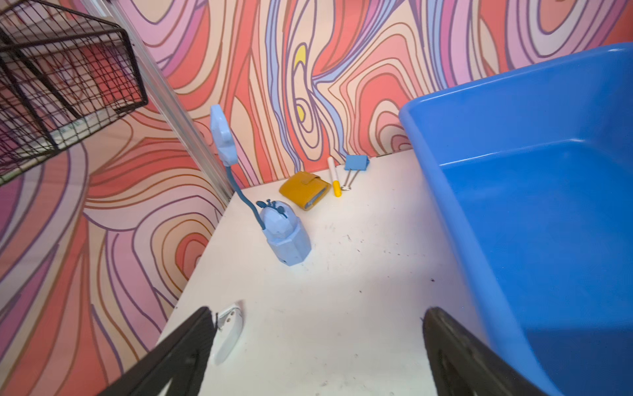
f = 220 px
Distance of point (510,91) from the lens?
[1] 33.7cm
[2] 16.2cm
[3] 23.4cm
[1]
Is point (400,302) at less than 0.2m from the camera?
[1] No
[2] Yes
[1]
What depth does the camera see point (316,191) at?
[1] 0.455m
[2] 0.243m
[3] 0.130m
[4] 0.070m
[1]
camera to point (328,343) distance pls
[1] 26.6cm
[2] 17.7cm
[1]
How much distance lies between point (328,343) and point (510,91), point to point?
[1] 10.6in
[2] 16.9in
[2]
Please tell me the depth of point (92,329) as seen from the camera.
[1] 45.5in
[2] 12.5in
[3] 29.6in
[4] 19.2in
[2]
